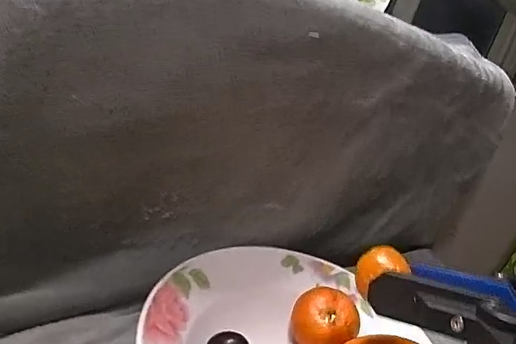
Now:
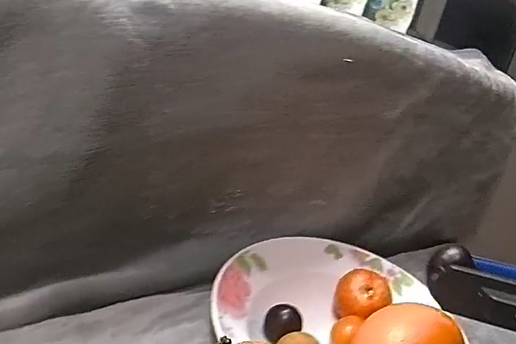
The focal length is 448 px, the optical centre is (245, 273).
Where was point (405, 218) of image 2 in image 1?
[376, 223]
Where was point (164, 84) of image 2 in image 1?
[72, 63]
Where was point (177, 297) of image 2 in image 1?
[103, 322]
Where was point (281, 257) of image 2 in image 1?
[227, 274]
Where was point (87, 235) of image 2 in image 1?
out of view
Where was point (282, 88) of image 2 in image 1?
[229, 68]
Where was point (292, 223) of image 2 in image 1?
[243, 231]
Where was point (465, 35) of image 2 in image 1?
[442, 26]
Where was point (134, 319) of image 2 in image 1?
out of view
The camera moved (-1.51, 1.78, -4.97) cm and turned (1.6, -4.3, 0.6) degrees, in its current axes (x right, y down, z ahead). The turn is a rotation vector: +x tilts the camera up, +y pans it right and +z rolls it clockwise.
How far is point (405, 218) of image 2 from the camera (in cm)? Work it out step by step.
In image 1: (376, 223)
Lens distortion: too large to triangulate
Depth ≈ 38.8 cm
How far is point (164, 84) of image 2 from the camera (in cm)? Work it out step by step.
In image 1: (72, 63)
Lens distortion: too large to triangulate
Depth ≈ 20.4 cm
